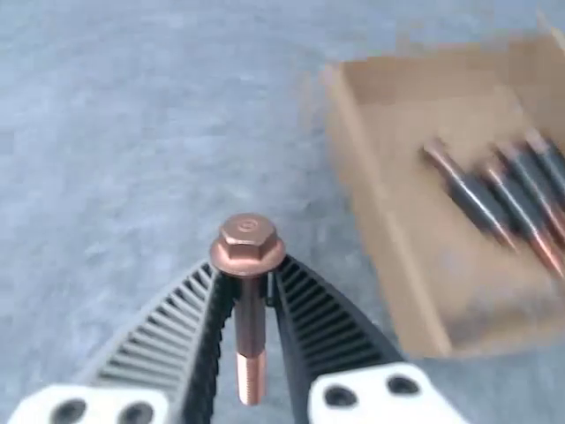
Based on this photo, what's the distance between the copper bolt at x=248, y=304 and the surface at x=76, y=126? The distance from the copper bolt at x=248, y=304 to the surface at x=76, y=126 is 0.198 m.
How far back from the lens is the copper bolt at x=248, y=304? The photo places the copper bolt at x=248, y=304 at a depth of 0.123 m.
Which is nearer to us in this shot, the surface at x=268, y=45 or the surface at x=115, y=260? Of the surface at x=268, y=45 and the surface at x=115, y=260, the lower depth value goes to the surface at x=115, y=260.
